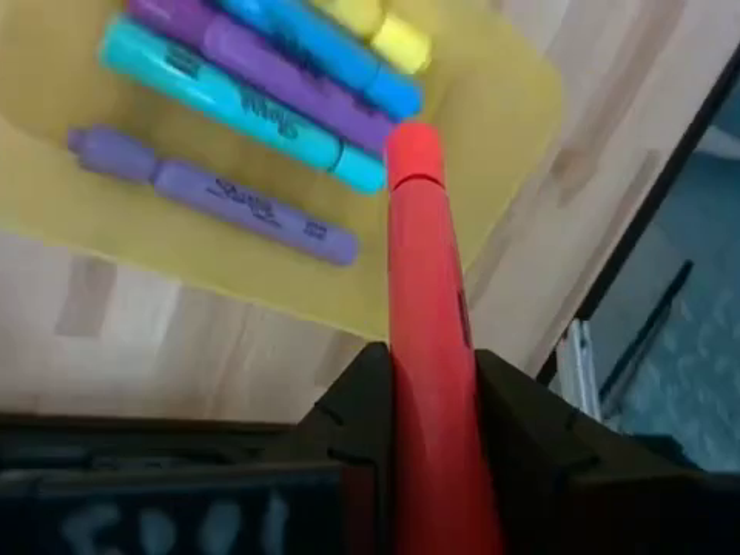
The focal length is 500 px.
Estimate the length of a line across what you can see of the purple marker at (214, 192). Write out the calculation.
True size ≈ 12.1 cm
Edge pixels: (69, 137), (357, 247)
Size in the image = √((357 - 69)² + (247 - 137)²) = 308 px
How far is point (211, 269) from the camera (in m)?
0.186
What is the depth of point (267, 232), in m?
0.215
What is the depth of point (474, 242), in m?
0.210
